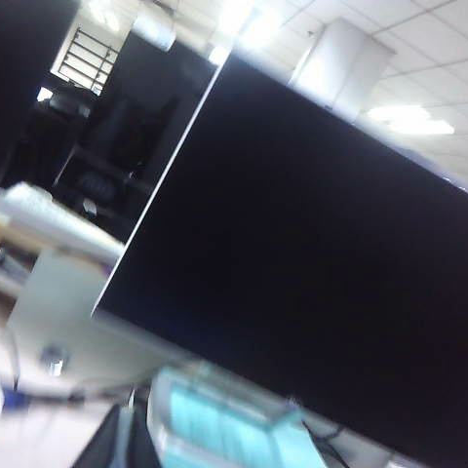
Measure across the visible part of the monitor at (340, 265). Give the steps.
Actual size ≈ 30.4 cm
Edge pixels: (280, 395), (394, 149)
Size in the image = √((394 - 280)² + (395 - 149)²) = 271 px
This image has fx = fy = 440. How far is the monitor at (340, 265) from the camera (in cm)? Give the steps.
Depth = focal length · actual size / size in the image = 440 · 30.4 / 271 = 49.4 cm
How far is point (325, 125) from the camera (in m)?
0.448
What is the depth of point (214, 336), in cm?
50.6
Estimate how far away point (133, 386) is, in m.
0.692
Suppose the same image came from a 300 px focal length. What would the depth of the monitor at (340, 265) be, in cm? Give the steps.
Depth = focal length · actual size / size in the image = 300 · 30.4 / 271 = 33.7 cm
